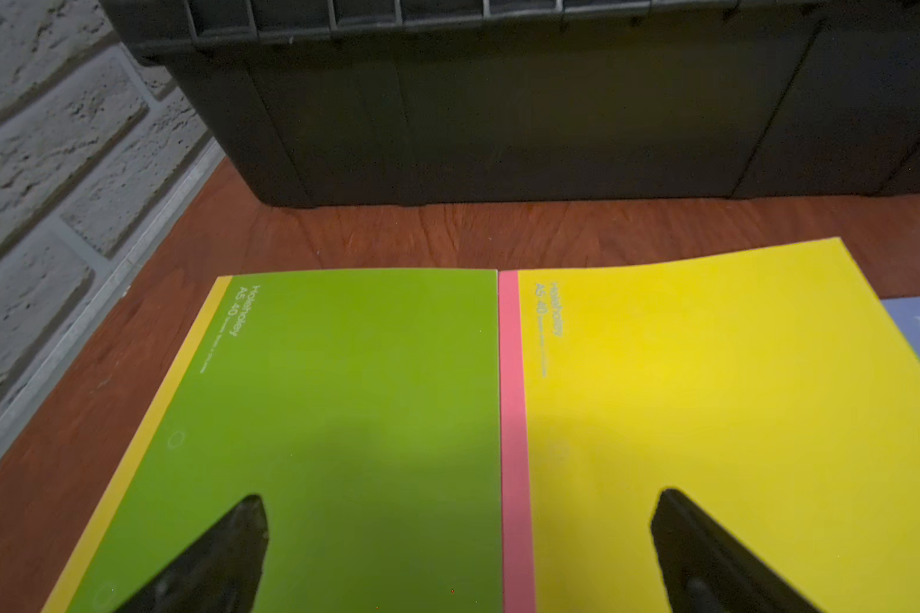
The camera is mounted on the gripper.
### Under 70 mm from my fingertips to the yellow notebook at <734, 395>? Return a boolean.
false

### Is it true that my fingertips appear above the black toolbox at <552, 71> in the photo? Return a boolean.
false

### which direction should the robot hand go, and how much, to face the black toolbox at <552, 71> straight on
35 mm to the right; 86 mm up

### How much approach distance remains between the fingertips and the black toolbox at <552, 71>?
119 mm

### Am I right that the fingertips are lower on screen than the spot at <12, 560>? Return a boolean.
false

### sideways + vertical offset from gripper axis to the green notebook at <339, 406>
53 mm to the left; 30 mm down

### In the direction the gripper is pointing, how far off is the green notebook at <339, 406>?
60 mm

